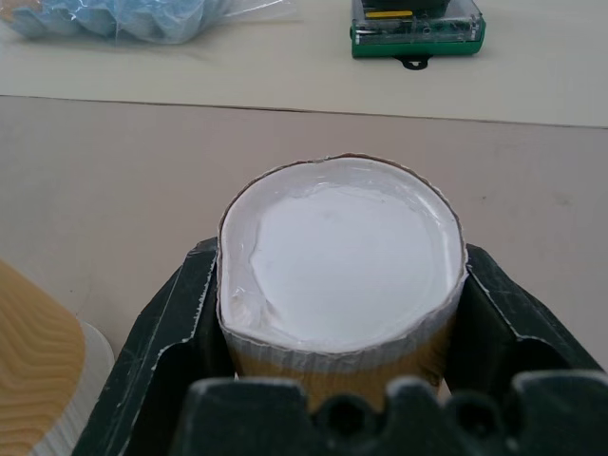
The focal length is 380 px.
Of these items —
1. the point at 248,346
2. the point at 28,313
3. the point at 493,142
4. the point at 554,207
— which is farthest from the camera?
the point at 493,142

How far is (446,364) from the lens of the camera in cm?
7.5

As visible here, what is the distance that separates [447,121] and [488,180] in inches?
2.52

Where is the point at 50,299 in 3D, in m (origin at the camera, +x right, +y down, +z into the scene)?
(-0.089, 0.026, 0.133)

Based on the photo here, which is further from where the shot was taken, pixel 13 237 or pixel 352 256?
pixel 13 237

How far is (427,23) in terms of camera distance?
12.28 inches

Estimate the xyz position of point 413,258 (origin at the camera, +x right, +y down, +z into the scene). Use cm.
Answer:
(2.1, 0.6, 7.0)

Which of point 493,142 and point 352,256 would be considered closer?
point 352,256

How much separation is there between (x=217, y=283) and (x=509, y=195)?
7.01 inches

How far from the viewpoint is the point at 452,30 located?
0.31 metres

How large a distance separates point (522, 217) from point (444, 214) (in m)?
0.13

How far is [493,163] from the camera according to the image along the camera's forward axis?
0.21 meters

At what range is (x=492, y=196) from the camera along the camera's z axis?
0.20 metres

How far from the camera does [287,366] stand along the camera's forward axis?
0.06 meters

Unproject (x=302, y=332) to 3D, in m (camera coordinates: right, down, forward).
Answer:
(0.001, 0.017, 0.062)

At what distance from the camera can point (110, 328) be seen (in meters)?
0.15

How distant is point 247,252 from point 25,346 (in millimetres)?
89

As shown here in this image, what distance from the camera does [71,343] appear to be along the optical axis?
133 mm

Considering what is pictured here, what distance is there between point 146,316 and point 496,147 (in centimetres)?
22.6

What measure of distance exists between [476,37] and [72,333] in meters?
0.34

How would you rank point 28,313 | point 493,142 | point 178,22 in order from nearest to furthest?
point 28,313, point 493,142, point 178,22

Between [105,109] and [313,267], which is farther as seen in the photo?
[105,109]

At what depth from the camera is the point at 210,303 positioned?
0.07 metres
